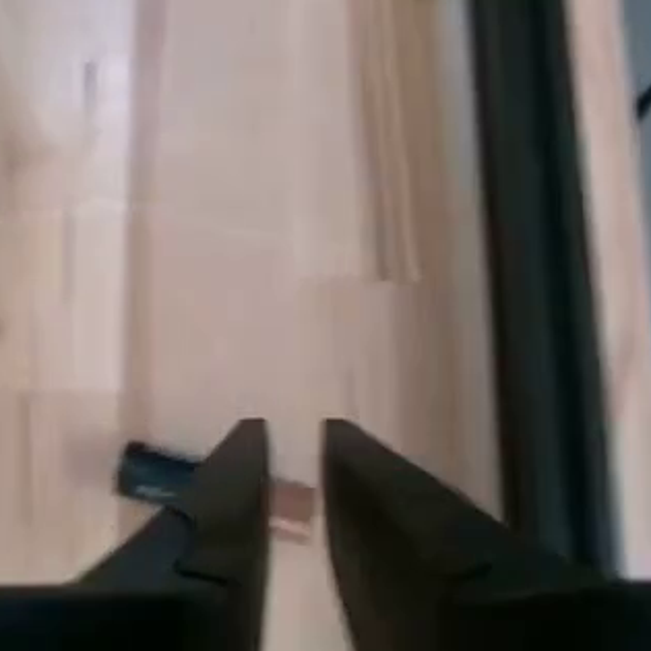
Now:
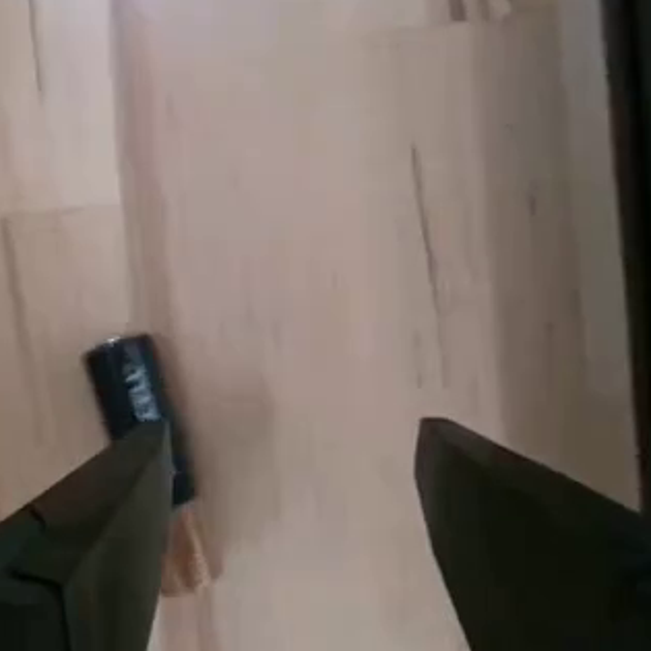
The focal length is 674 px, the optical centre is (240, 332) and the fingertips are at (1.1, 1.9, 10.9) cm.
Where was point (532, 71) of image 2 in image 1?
[434, 322]
